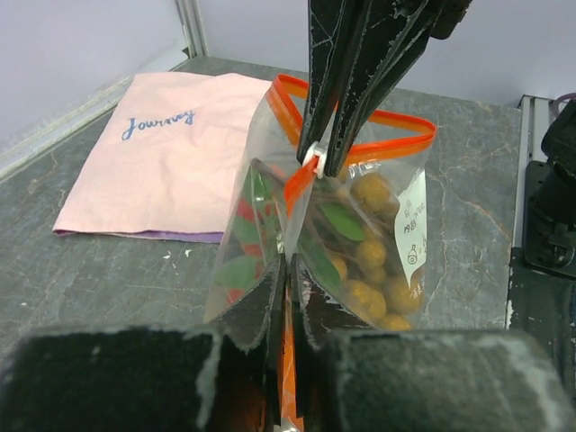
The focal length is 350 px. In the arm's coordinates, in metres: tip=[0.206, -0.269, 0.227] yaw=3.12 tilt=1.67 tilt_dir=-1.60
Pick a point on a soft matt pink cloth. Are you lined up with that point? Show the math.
Soft matt pink cloth: pixel (157, 177)
Going straight down, the gripper lands at: (309, 412)
Offset right in the image ≈ -0.199 m
Offset up in the image ≈ 0.296 m
Image right, in the arm's axes = (cos(yaw), sin(yaw)) = (cos(3.12), sin(3.12)) = (-1.000, 0.022)
Image up, in the arm's axes = (-sin(yaw), cos(yaw)) = (-0.022, -1.000)
Move = offset right × image right + offset up × image up = -0.199 × (-1.000, 0.022) + 0.296 × (-0.022, -1.000) = (0.192, -0.300) m
New position = tip + move = (0.206, -0.269) + (0.192, -0.300) = (0.398, -0.569) m
Length of the move = √(0.192² + (-0.300)²) = 0.356 m
Lined up (within 0.02 m)? 0.356 ≥ 0.02, so no
